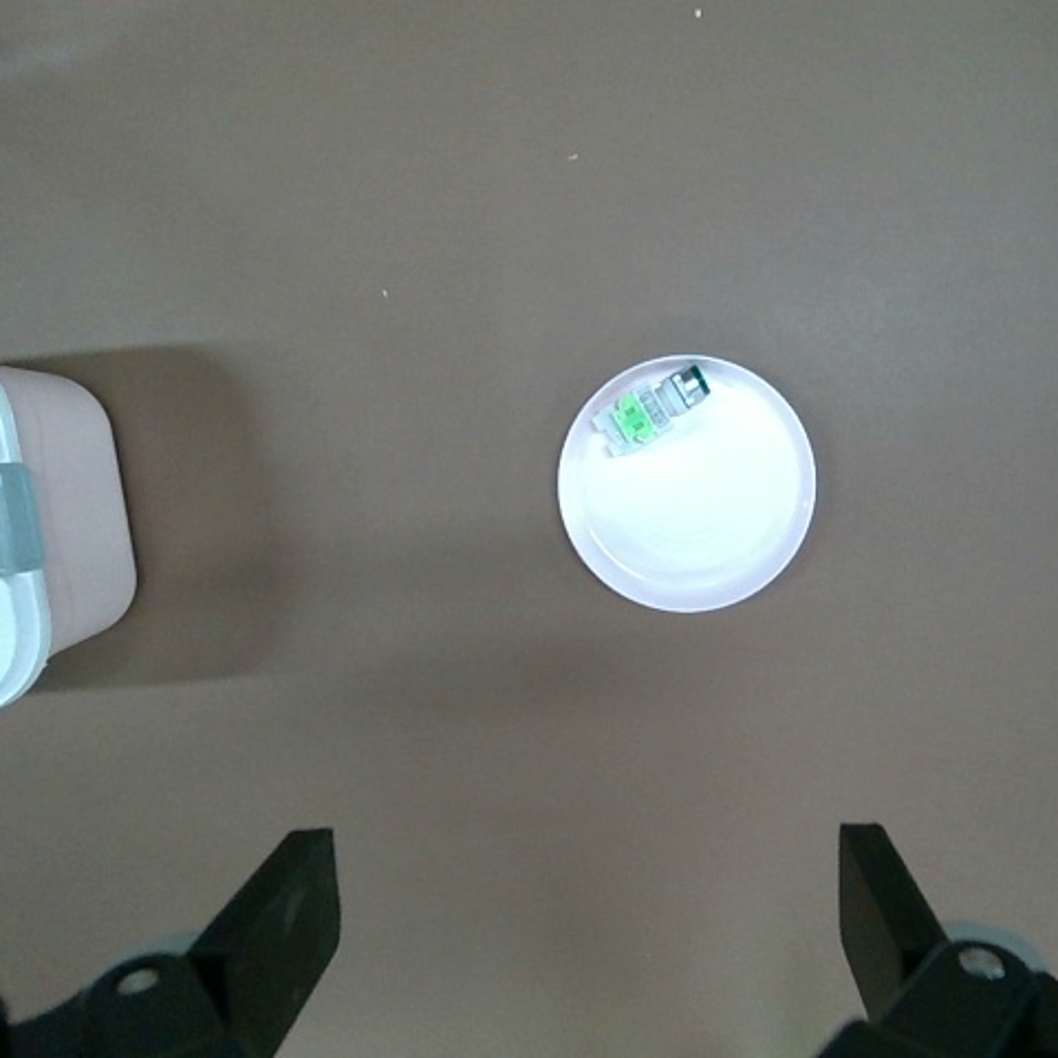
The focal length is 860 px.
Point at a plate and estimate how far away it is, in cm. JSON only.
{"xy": [686, 523], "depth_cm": 63.0}
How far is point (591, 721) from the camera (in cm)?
65.7
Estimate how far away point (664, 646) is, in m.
0.646
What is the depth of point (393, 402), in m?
0.632
